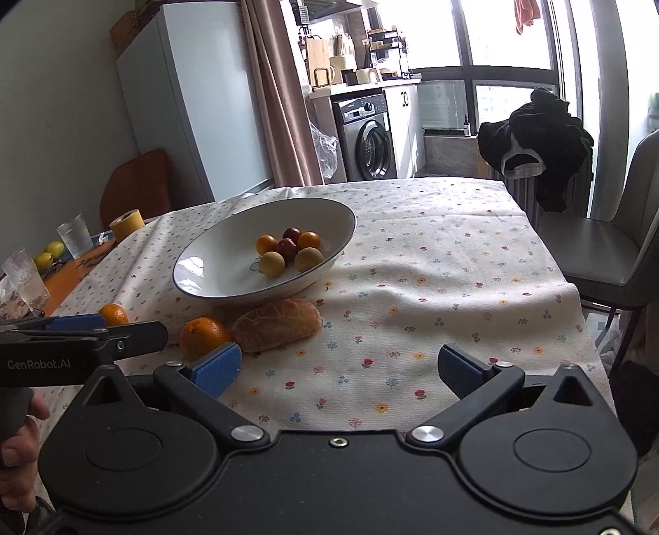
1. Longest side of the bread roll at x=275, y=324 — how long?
Approximately 73 millimeters.
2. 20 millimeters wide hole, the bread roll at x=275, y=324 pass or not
No.
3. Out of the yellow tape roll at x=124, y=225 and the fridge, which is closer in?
The yellow tape roll.
